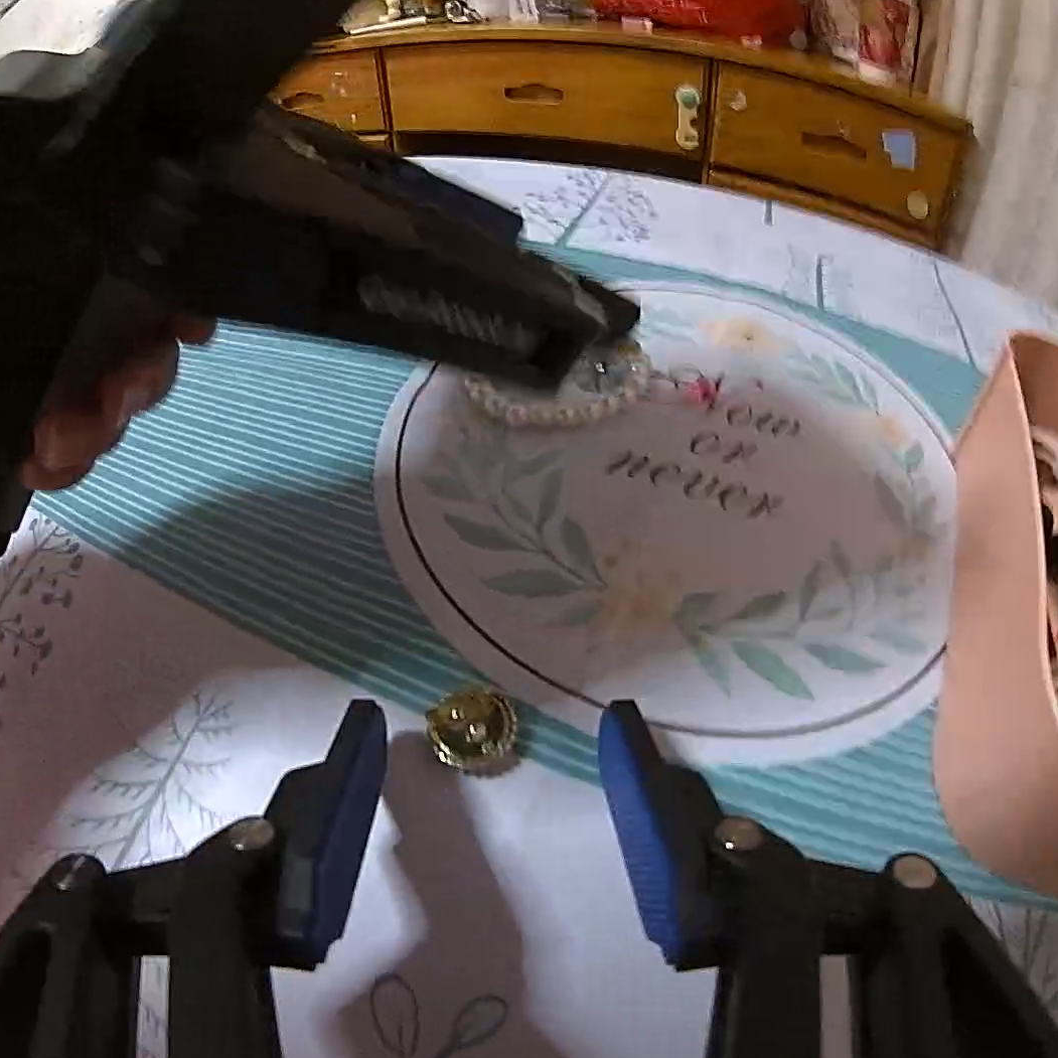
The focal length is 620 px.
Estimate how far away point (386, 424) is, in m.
0.195
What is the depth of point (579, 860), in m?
0.113
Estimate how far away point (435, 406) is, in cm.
19.8
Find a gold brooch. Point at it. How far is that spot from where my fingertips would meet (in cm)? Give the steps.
Where the fingertips would meet: pixel (496, 724), depth ≈ 12.9 cm
Gold brooch: pixel (470, 731), depth ≈ 12.6 cm
Ahead = object depth - fingertip depth = 12.6 - 12.9 = -0.3 cm
Right of the fingertips ≈ -0.6 cm
Down from the fingertips ≈ 0.1 cm
Distance = √(ahead² + right² + down²) = √((-0.3)² + (-0.6)² + 0.1²) = 0.7 cm
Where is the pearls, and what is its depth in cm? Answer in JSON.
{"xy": [551, 412], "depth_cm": 19.0}
